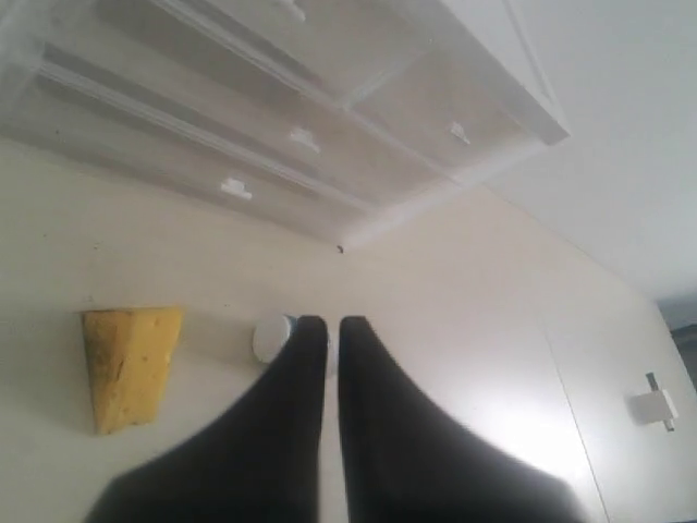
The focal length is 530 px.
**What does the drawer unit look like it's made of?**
It looks like clear or translucent plastic with white edges.

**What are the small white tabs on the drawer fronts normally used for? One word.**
Pulling

**Which has more distance from the camera: pixel x=431, y=88 or pixel x=599, y=503?**
Pixel x=599, y=503.

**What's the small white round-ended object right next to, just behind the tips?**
The dark gripper fingers

**Say the depth of the spot @ x=273, y=339. Measure in inches.**
About 15.8 in.

